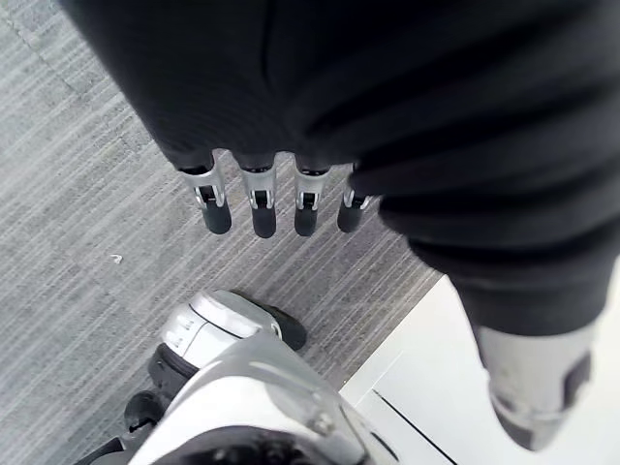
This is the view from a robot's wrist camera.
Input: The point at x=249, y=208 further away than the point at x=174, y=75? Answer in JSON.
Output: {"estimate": true}
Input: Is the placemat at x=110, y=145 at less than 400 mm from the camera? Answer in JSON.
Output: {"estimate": null}
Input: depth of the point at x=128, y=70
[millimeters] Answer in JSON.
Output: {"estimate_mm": 67}
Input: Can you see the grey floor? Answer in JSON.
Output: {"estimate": true}
